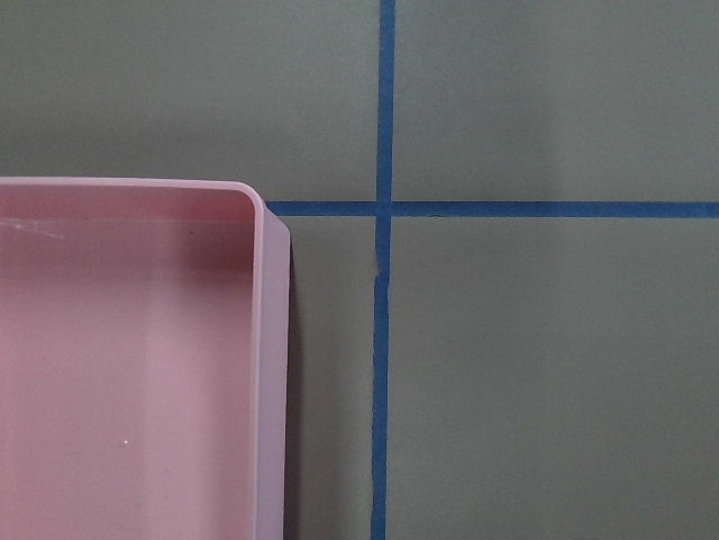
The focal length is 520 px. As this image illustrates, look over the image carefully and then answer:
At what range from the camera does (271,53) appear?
35.7 cm

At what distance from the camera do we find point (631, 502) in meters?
0.338

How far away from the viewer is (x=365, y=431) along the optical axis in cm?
35.1

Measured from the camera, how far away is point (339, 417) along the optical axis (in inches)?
13.87

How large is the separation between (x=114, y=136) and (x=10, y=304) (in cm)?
14.0

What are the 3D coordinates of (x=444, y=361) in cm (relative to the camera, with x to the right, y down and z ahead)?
(5.6, 6.2, 34.7)

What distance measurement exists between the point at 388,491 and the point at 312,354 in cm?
10.4

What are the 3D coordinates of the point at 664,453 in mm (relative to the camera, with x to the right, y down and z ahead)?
(197, 120, 336)

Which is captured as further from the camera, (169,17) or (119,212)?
(169,17)

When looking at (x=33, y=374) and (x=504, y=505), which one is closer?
(x=504, y=505)

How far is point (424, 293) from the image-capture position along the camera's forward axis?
0.348 m

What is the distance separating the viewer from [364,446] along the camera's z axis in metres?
0.351

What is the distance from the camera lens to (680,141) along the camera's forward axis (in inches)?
13.21

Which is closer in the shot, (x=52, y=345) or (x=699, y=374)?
(x=699, y=374)

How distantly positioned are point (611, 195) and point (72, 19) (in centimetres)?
39.2

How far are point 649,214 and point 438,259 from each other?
0.457 feet

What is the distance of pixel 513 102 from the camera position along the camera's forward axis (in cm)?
34.4

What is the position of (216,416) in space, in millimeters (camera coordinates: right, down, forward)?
(-99, 102, 356)

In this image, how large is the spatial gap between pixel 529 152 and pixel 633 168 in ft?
0.220

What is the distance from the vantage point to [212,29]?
0.360 meters

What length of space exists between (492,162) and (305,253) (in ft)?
0.458
